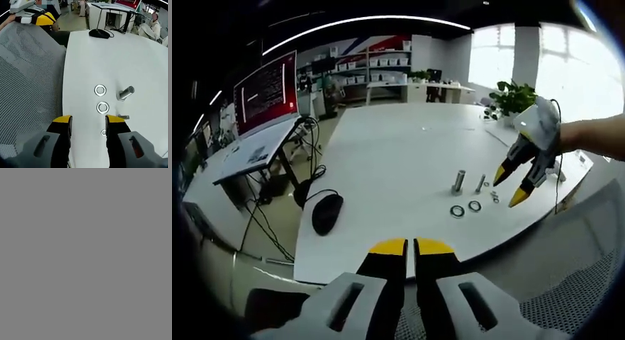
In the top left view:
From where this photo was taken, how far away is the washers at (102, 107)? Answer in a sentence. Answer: Along the camera's viewing axis, the washers at (102, 107) is 19.9 cm out.
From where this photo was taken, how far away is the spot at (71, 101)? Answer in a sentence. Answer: Along the camera's viewing axis, the spot at (71, 101) is 21.2 cm out.
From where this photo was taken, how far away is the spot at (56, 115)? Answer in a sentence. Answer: Along the camera's viewing axis, the spot at (56, 115) is 21.3 cm out.
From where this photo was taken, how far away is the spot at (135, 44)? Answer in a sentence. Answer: Along the camera's viewing axis, the spot at (135, 44) is 30.6 cm out.
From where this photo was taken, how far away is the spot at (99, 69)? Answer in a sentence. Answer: Along the camera's viewing axis, the spot at (99, 69) is 25.0 cm out.
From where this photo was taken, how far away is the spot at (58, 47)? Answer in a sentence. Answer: Along the camera's viewing axis, the spot at (58, 47) is 27.1 cm out.
